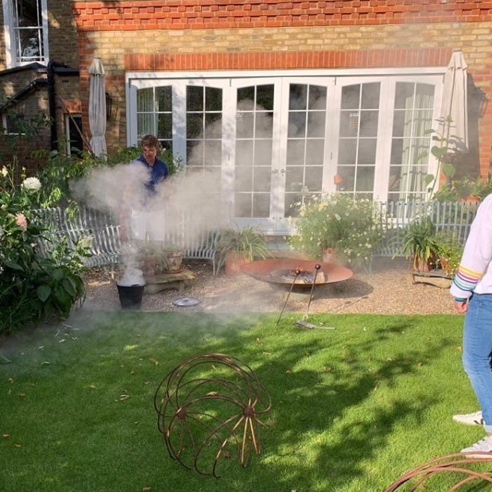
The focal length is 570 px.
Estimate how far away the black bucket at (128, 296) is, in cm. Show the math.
Edges: (117, 289), (144, 289)
Real size: about 31.6 cm
Apparent size = 144 - 117 = 27 px
Depth = focal length * real size / apparent size = 570 * 31.6 / 27 = 667.1 cm
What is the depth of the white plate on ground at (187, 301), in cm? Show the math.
Edges: (172, 302), (200, 302)
Real size: about 32.8 cm
Apparent size = 200 - 172 = 28 px
Depth = focal length * real size / apparent size = 570 * 32.8 / 28 = 667.7 cm
